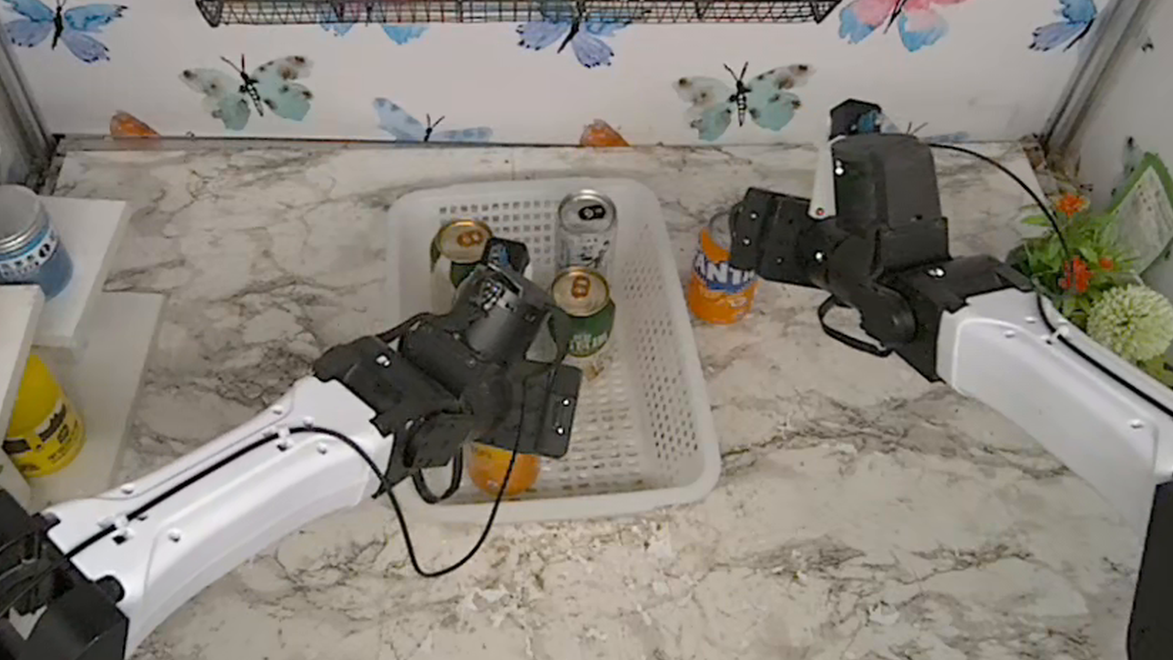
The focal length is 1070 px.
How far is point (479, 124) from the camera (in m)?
1.242
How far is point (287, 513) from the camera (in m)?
0.547
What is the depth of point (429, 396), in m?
0.607
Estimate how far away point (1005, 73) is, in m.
1.186
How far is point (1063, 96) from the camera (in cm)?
121.2
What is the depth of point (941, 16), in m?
1.130
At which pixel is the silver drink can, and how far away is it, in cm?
(586, 218), 97.5 cm
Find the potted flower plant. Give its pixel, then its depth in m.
(1062, 254), 0.926 m
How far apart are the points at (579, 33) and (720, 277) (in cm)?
31.8
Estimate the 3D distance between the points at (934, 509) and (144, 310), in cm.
77.3
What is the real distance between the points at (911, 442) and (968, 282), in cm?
38.2
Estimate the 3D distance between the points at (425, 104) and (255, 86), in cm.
19.1
